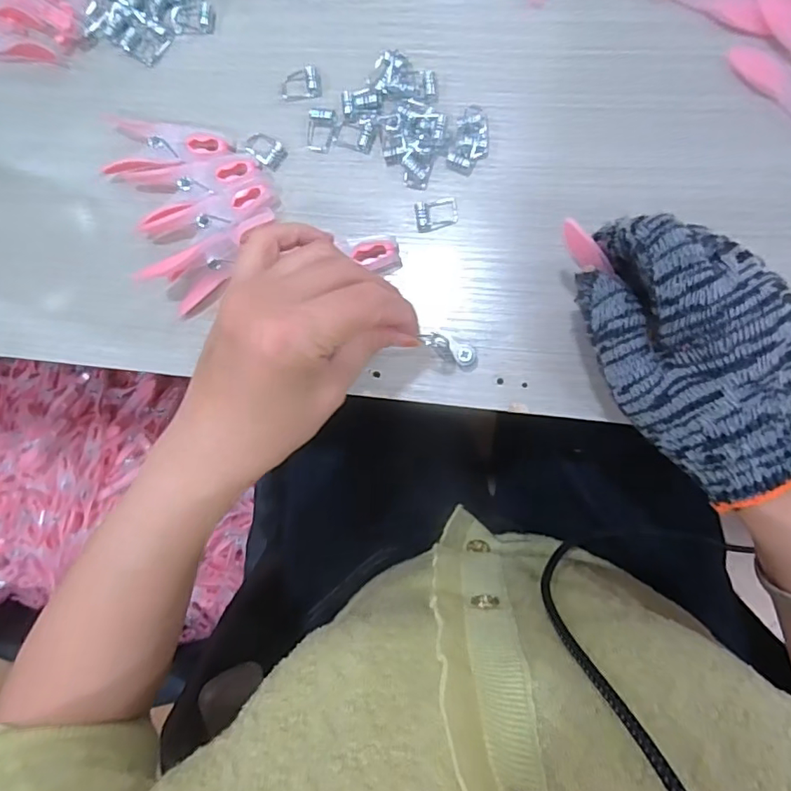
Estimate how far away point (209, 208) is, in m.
0.306
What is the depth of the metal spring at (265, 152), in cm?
31.2
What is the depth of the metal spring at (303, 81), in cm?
31.0
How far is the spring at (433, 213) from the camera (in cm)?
29.9
